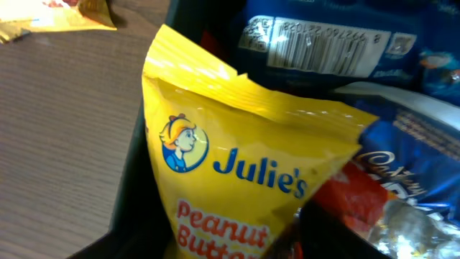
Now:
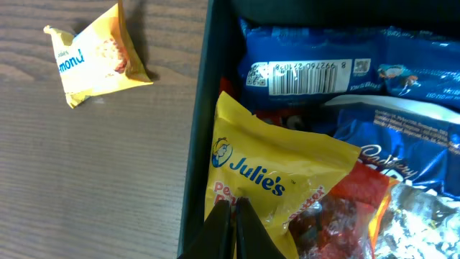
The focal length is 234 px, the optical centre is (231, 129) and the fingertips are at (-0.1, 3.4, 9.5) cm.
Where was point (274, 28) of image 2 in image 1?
out of view
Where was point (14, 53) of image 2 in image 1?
out of view
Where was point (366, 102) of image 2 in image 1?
[386, 96]
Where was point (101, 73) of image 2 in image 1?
[43, 0]
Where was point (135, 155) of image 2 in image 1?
[84, 118]
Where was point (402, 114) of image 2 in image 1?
[428, 119]
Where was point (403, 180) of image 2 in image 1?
[405, 198]
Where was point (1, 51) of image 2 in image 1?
out of view
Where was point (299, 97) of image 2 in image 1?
[305, 75]
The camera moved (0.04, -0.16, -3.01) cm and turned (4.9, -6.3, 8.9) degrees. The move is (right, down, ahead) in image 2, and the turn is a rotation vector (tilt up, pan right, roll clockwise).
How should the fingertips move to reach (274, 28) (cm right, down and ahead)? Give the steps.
Same point in image 1: out of view, so can't triangulate
Depth ≈ 11.5 cm
Right of the camera = (x − centre x) × depth / focal length = (274 − 231) × 11.5 / 234 = 2.1 cm
Down from the camera = (y − centre y) × depth / focal length = (28 − 129) × 11.5 / 234 = -5.0 cm
Offset = (right, down, depth) − fingertips = (2.1, -5.0, 11.5) − (-0.1, 3.4, 9.5) = (2.2, -8.4, 2.0) cm
If I closed now, would that point be between the fingertips? no
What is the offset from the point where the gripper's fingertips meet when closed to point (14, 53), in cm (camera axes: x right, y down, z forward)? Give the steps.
Same point in image 1: out of view, so can't triangulate
Depth ≈ 21.3 cm
Right of the camera ≈ -20.1 cm
Down from the camera ≈ -7.0 cm
Offset = (right, down, depth) − fingertips = (-20.1, -7.0, 21.3) − (-0.1, 3.4, 9.5) = (-20.0, -10.4, 11.8) cm
If I closed now, would that point be between the fingertips? no
